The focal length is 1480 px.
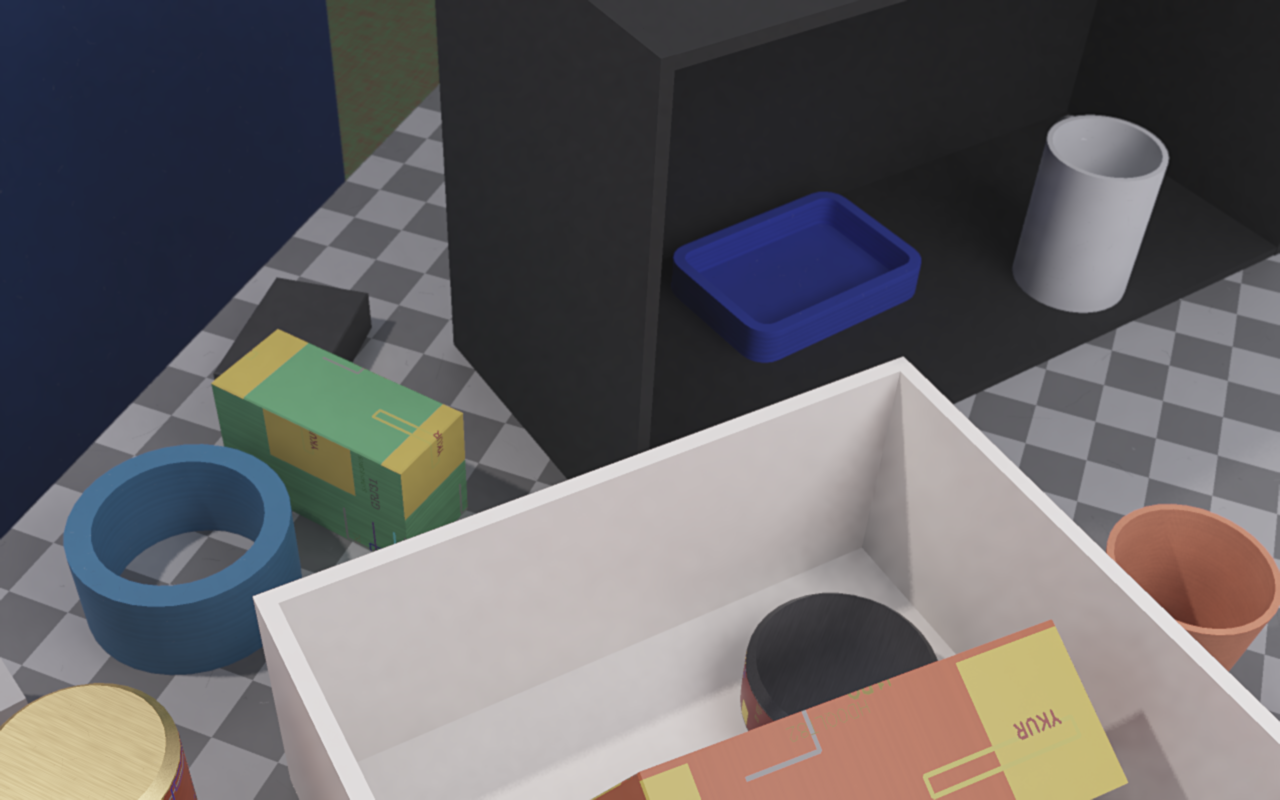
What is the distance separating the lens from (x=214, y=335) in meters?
0.836

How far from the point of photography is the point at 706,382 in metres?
0.816

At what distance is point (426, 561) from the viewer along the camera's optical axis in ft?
1.881

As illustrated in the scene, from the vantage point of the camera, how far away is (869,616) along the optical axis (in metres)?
0.659

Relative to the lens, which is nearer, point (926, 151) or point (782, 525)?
point (782, 525)

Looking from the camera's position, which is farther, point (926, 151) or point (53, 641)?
point (926, 151)

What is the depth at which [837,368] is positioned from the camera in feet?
2.721

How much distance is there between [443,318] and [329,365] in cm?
14.4

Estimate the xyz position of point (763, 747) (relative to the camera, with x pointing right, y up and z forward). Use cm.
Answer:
(4.1, -11.5, 49.0)

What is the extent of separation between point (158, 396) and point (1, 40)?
0.303 metres

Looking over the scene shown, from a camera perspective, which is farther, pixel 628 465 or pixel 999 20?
pixel 999 20

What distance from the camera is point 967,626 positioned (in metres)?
0.673

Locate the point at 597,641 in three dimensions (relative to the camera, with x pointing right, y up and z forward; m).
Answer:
(-0.019, -0.109, 0.668)

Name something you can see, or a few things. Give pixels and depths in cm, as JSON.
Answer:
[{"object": "box", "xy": [345, 441], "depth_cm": 68.3}, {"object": "mug", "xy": [1088, 212], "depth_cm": 83.0}]

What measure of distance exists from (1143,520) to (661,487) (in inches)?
8.44

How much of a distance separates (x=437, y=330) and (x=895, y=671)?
0.346 meters

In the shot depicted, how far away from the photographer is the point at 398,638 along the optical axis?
0.594 metres

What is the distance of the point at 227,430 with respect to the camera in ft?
2.384
